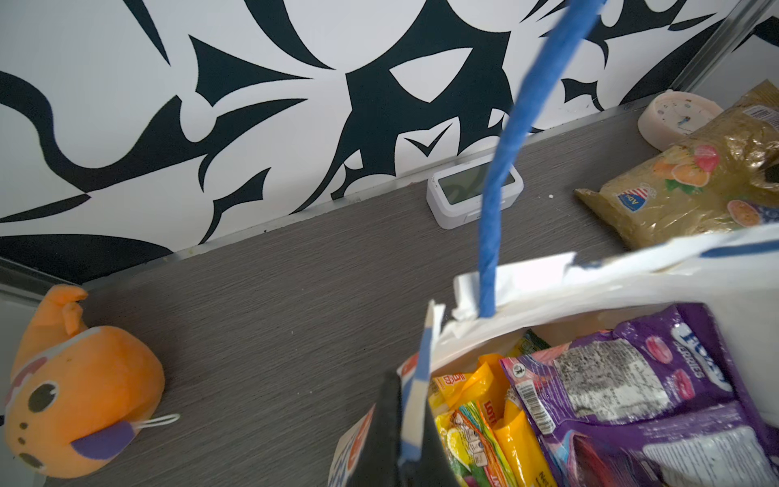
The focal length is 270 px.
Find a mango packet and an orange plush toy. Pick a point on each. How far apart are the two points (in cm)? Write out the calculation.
Mango packet: at (515, 435), depth ≈ 20.4 cm
Orange plush toy: at (87, 379), depth ≈ 25.0 cm
Difference in the image plane ≈ 37.3 cm
Depth difference = 25.0 - 20.4 = 4.6 cm
Distance = sqrt(difference in the image plane^2 + depth difference^2) = sqrt(37.3^2 + 4.6^2) = 37.6 cm
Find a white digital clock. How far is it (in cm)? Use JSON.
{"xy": [455, 185], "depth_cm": 40.4}
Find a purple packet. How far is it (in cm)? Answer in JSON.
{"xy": [637, 401], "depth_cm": 17.4}
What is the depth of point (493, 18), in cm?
35.2
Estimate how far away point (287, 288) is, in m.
0.385
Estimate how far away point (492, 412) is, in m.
0.225
